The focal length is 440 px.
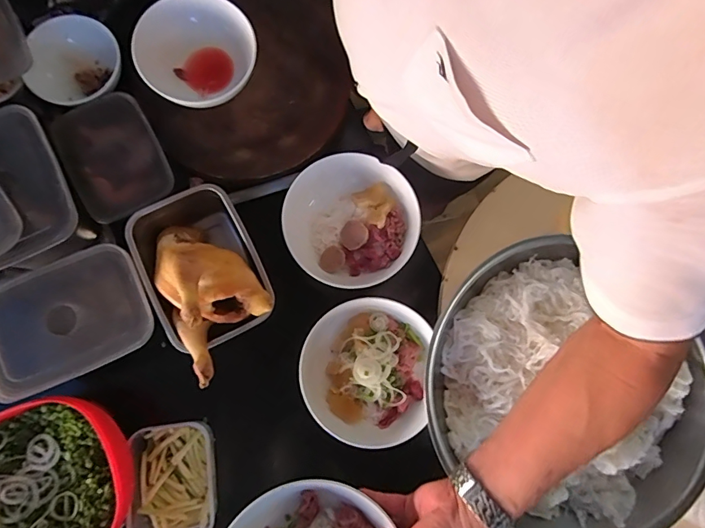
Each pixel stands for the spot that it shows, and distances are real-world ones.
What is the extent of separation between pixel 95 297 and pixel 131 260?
0.277ft

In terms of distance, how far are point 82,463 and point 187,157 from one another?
0.443 meters

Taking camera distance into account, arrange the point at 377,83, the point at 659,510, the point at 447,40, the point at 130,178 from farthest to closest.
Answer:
the point at 130,178 → the point at 659,510 → the point at 377,83 → the point at 447,40

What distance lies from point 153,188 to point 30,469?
1.317ft

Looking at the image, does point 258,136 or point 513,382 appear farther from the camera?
point 258,136

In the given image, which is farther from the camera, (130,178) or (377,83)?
(130,178)

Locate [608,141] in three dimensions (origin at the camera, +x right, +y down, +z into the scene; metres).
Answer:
(0.122, -0.059, 0.210)

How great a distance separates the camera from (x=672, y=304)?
0.297 metres

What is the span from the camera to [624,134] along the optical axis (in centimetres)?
20.0

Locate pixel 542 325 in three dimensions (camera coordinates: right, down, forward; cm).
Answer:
(23.9, 7.7, 55.5)

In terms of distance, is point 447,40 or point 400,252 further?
point 400,252

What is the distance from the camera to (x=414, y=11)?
0.274 meters

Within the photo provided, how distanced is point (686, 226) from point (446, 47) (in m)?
0.161

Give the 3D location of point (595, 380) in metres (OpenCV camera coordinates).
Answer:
(0.203, 0.097, 0.368)

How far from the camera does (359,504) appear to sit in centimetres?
46.0

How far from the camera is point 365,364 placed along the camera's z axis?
1.953 feet

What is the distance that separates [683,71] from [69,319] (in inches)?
25.20

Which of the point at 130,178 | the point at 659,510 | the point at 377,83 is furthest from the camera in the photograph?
the point at 130,178

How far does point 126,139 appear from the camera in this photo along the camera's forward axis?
640 mm

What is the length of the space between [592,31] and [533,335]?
422 mm

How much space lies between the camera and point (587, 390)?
0.370m

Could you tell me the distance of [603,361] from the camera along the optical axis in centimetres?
36.8

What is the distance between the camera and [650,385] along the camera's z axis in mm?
348
